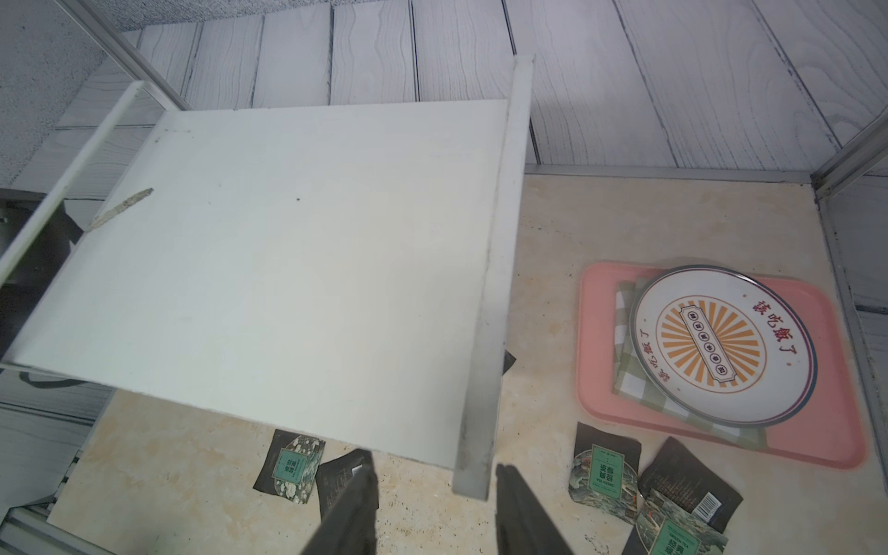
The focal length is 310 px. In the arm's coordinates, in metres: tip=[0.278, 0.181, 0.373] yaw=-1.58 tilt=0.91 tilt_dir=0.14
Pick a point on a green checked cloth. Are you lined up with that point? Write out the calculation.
Green checked cloth: pixel (625, 379)
Where the gripper would land if lowered vertically: (444, 471)
Offset right in the image ~ 0.182 m
Offset up in the image ~ 0.086 m
Image right, in the arm's axes = (cos(yaw), sin(yaw)) = (cos(-1.58), sin(-1.58)) = (-0.009, -1.000)
Image up, in the arm's axes = (-sin(yaw), cos(yaw)) = (1.000, -0.009)
Move = offset right * image right + offset up * image up = 0.182 * (-0.009, -1.000) + 0.086 * (1.000, -0.009) = (0.084, -0.183) m
Target = tip + move = (0.278, 0.181) + (0.084, -0.183) = (0.362, -0.002) m
Length of the move = sqrt(0.084**2 + (-0.183)**2) = 0.201 m
Lined up (within 0.02 m)? 0.201 >= 0.02, so no
